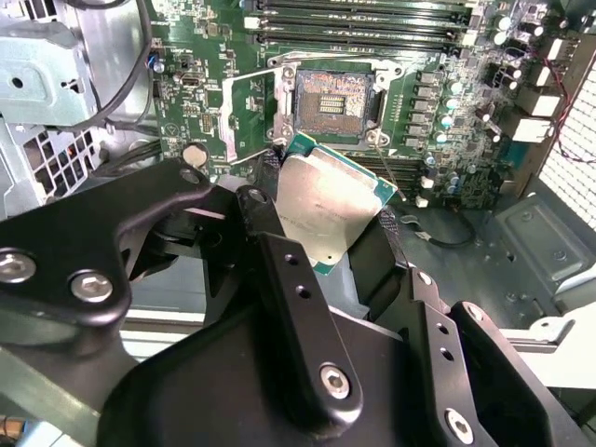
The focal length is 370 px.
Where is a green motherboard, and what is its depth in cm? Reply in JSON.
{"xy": [406, 86], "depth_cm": 28.4}
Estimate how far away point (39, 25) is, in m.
0.20
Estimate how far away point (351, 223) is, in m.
0.15
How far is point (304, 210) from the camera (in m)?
0.15
